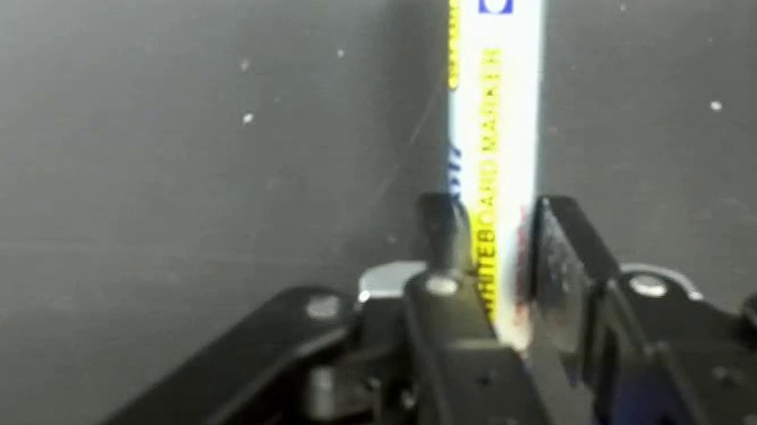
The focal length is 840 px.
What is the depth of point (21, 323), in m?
0.215
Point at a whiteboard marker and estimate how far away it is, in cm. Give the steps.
Position in the image: (496, 42)
Edge pixels: (448, 116), (540, 120)
Apparent size = √((540 − 448)² + (120 − 116)²) = 92 px
Actual size ≈ 1.8 cm
Depth = focal length × actual size ÷ apparent size = 840 × 1.8 ÷ 92 = 16.4 cm
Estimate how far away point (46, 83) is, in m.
0.207
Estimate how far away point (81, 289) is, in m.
0.215
